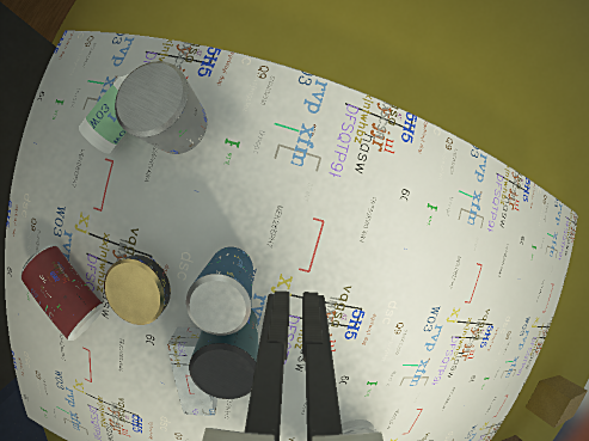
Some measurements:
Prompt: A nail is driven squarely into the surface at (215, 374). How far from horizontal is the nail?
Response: 90 deg

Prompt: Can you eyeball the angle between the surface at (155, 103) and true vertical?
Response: 90 deg

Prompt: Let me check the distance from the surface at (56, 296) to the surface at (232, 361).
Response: 23.4 centimeters

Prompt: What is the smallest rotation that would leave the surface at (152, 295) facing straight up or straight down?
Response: 0 deg

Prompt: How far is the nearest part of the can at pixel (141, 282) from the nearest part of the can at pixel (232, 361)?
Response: 5.3 centimeters

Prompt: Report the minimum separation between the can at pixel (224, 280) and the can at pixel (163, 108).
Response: 12.5 centimeters

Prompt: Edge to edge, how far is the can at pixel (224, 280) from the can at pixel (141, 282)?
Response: 5.8 centimeters

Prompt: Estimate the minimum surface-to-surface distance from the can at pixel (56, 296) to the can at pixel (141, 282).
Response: 1.4 centimeters

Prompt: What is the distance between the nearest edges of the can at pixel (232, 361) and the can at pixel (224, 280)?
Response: 1.5 centimeters

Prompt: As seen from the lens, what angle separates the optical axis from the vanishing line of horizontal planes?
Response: 81 deg

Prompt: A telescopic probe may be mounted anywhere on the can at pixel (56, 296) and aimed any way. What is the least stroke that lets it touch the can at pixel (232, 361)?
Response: 14.2 centimeters

